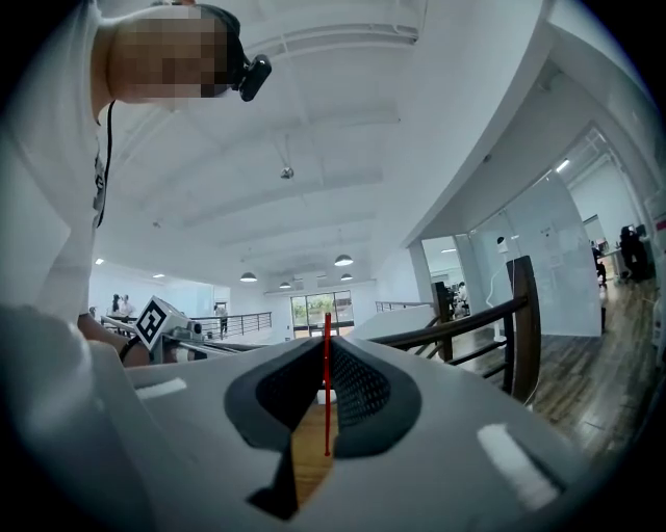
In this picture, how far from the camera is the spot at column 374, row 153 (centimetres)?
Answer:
Around 251 cm
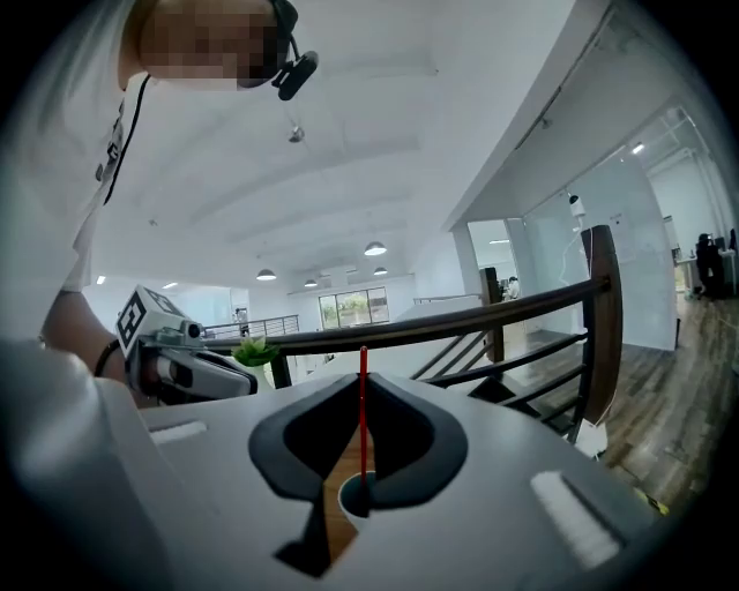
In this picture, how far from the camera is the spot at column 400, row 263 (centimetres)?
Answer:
Around 643 cm
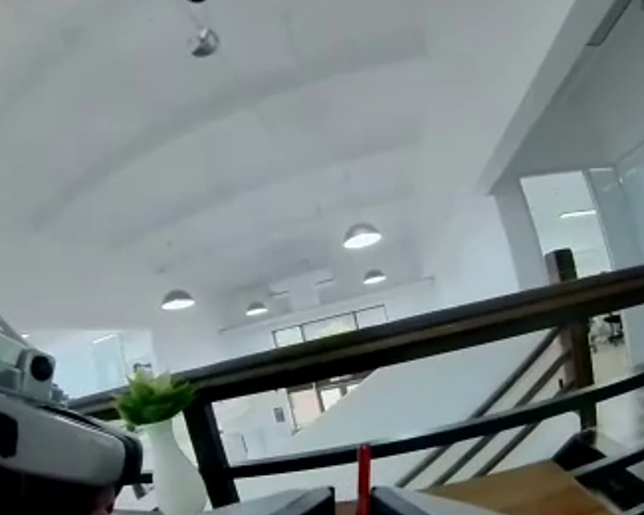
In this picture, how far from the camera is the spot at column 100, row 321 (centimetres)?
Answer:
Around 513 cm
